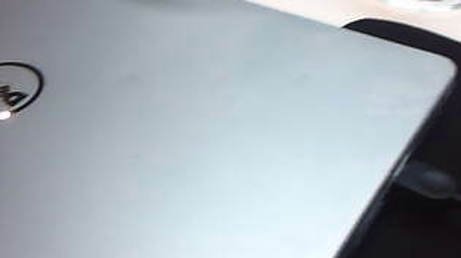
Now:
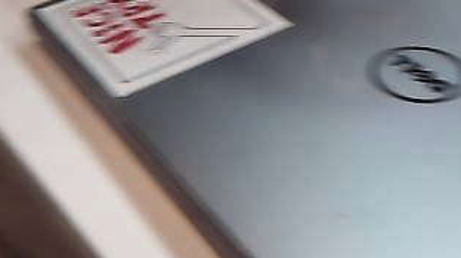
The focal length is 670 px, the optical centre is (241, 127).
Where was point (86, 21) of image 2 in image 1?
out of view
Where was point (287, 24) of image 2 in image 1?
out of view
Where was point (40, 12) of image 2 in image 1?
out of view
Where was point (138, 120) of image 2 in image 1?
out of view
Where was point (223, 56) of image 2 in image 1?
out of view
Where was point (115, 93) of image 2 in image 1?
out of view
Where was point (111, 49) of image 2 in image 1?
out of view
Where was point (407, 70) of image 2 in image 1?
out of view
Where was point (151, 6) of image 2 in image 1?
out of view
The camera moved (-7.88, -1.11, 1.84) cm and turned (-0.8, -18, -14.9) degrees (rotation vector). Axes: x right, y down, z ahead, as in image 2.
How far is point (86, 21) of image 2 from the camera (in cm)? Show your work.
Match in image 1: out of view, so can't triangulate
Depth by eye ≈ 32.8 cm
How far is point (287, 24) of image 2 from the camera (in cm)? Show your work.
Match in image 1: out of view, so can't triangulate
Depth by eye ≈ 31.6 cm
